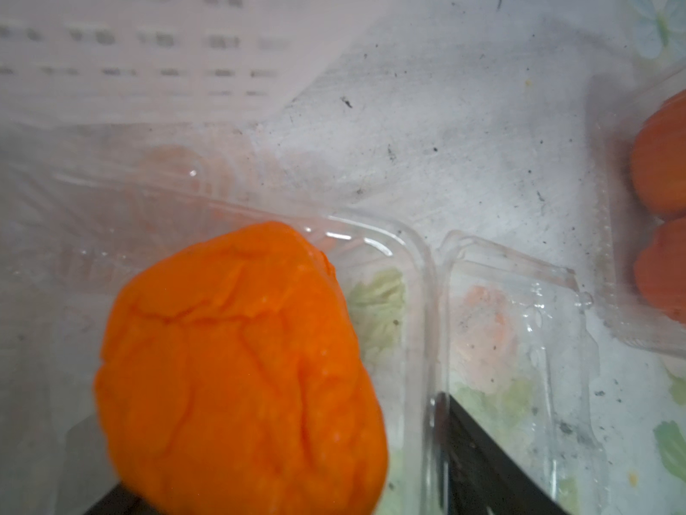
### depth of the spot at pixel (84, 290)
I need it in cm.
The spot at pixel (84, 290) sits about 9.0 centimeters away.

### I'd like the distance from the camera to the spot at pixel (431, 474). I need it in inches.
It's about 5.1 inches away.

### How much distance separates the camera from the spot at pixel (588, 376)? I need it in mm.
I'd estimate 168 millimeters.

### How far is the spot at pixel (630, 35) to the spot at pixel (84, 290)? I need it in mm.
Approximately 363 millimeters.

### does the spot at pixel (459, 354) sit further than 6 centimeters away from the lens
Yep.

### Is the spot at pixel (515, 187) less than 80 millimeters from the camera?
Nope.

